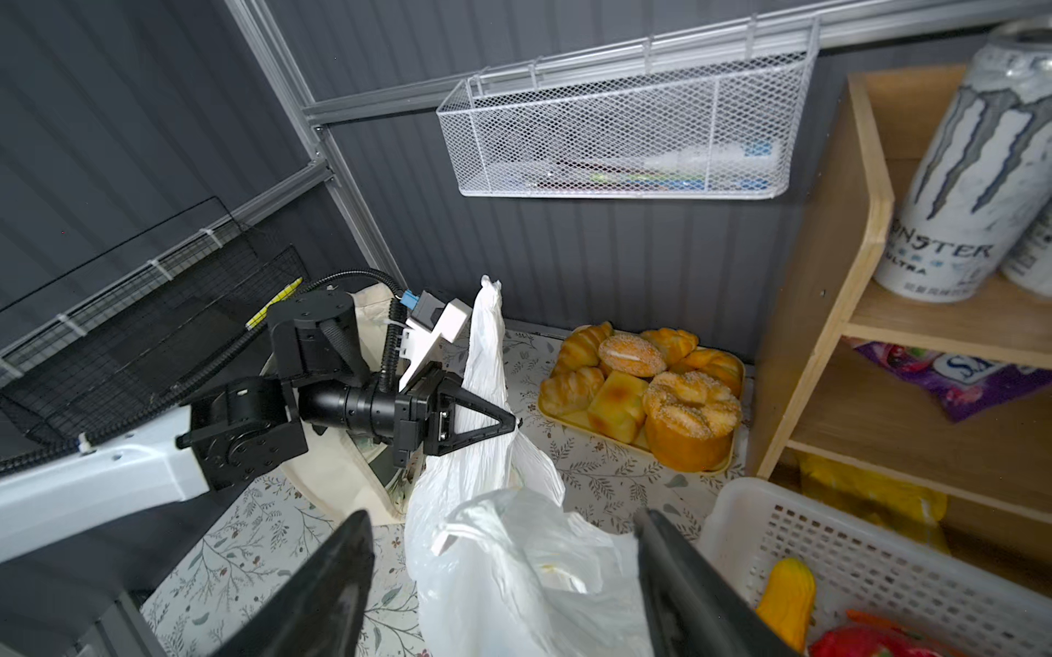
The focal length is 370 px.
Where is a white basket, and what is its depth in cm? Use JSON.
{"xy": [677, 133], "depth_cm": 35.1}
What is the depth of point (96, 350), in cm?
54.7
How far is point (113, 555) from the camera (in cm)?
60.8
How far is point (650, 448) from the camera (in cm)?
54.5
